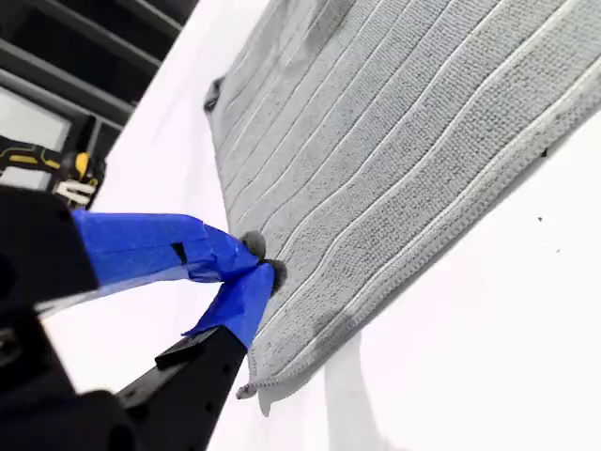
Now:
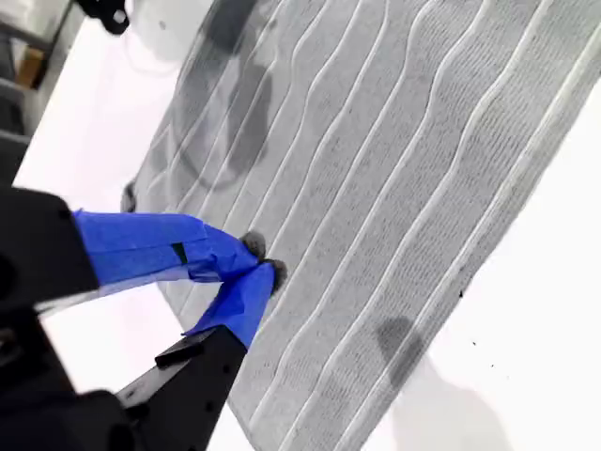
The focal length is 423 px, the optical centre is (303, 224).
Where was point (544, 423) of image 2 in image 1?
out of view
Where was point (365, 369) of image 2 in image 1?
[375, 257]
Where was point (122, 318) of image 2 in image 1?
[175, 198]
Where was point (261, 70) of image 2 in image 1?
out of view
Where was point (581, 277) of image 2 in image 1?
out of view
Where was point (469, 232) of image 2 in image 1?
[574, 78]
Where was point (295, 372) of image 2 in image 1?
[299, 255]
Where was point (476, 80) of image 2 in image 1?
out of view
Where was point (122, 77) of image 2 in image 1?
out of view
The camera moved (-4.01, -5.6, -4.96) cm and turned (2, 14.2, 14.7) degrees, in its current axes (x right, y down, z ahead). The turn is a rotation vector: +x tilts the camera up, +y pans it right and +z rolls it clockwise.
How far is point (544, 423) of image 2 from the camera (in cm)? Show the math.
In image 1: out of view, so can't triangulate
Estimated depth: about 15.9 cm
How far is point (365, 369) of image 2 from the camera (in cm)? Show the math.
In image 1: (375, 257)
Lens distortion: small
With the camera's turn undone = (375, 257) rotated by (-2, -14.2, -14.7) degrees = (278, 265)
Shift in y = 265 - 369 = -104 px
Pixels from centre = 265 - 224 = 41 px
Depth = (focal length * move down - pixels from centre * move ahead) / shift = (423 * (-5.6) - 41 * (-4.96)) / (-104) = (-2368.8 - (-203.36)) / (-104) = -2165.44 / (-104) = 20.8 cm
